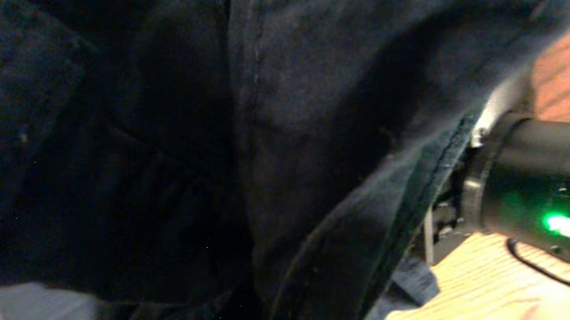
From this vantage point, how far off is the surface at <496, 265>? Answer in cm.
27.8 centimeters.
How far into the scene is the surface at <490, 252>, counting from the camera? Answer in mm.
276 millimeters.
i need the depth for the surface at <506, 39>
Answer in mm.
106 millimeters.
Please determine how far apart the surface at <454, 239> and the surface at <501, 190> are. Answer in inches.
1.6 inches.
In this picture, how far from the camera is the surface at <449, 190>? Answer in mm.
131 millimeters.
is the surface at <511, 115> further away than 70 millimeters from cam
Yes.
